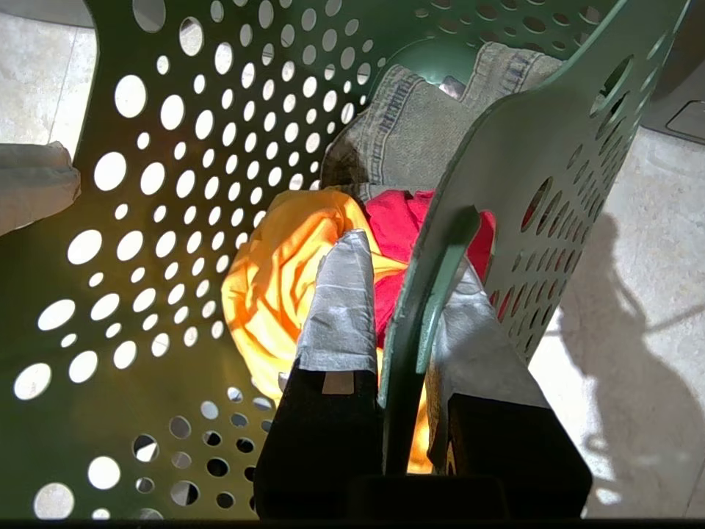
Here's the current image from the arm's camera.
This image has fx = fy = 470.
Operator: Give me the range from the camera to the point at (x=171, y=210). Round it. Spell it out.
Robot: twenty-five centimetres
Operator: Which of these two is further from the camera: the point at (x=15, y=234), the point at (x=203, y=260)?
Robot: the point at (x=203, y=260)
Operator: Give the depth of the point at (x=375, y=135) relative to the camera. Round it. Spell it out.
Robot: forty-two centimetres
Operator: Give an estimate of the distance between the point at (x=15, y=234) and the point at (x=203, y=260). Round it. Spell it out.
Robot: eleven centimetres
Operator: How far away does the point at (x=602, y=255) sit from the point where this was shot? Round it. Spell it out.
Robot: seventy-three centimetres
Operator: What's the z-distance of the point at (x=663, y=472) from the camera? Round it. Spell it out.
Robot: sixty-eight centimetres
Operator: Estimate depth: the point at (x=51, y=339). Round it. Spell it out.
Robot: twenty-one centimetres
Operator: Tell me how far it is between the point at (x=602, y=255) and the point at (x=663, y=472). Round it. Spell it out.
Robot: thirty-three centimetres
